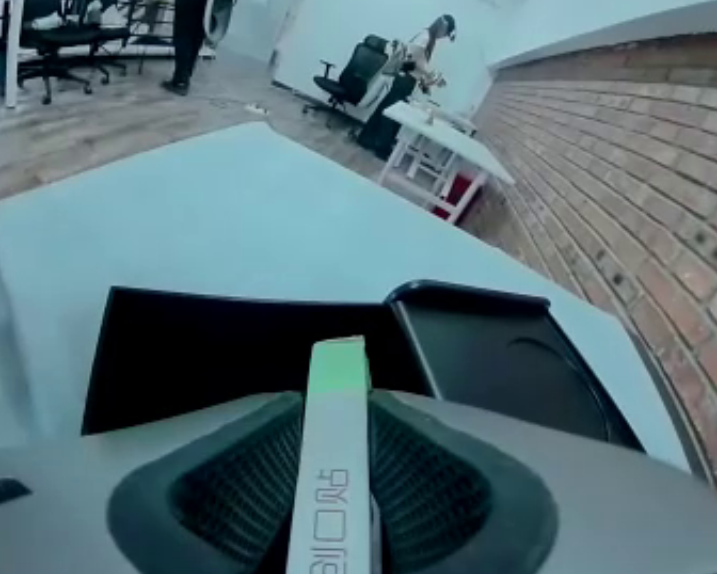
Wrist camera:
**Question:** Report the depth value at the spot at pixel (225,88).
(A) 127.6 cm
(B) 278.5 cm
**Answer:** (B)

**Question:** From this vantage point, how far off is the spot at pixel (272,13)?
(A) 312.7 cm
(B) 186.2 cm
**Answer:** (A)

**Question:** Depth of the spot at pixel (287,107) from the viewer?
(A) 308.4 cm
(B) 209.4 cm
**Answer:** (A)

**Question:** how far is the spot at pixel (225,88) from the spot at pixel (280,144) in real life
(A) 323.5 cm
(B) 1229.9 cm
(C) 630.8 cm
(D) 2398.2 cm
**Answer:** (A)

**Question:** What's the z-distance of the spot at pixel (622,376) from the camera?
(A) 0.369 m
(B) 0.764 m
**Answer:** (A)

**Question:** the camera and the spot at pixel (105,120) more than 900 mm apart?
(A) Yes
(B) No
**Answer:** (A)

